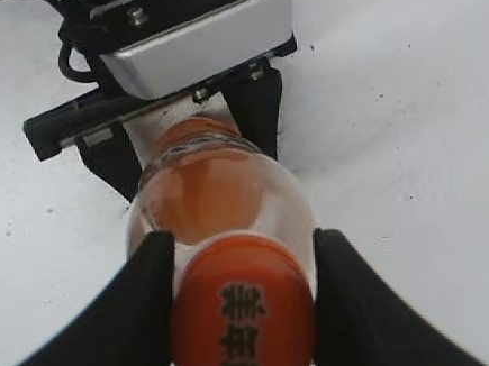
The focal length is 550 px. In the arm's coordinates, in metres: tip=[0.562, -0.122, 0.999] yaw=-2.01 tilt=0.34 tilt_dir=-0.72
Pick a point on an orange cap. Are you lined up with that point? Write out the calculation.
Orange cap: pixel (243, 320)
Going straight down, the gripper lands at: (245, 277)
Offset right in the image ≈ -0.003 m
Offset up in the image ≈ -0.003 m
Image right, in the arm's axes = (cos(yaw), sin(yaw)) = (cos(-2.01), sin(-2.01)) = (-0.425, -0.905)
Image up, in the arm's axes = (-sin(yaw), cos(yaw)) = (0.905, -0.425)
Move = offset right × image right + offset up × image up = -0.003 × (-0.425, -0.905) + (-0.003) × (0.905, -0.425) = (-0.001, 0.004) m
Target = tip + move = (0.562, -0.122) + (-0.001, 0.004) = (0.561, -0.118) m
Distance to move = √((-0.001)² + 0.004²) = 0.004 m
Lined up (within 0.02 m)? 0.004 < 0.02, so yes
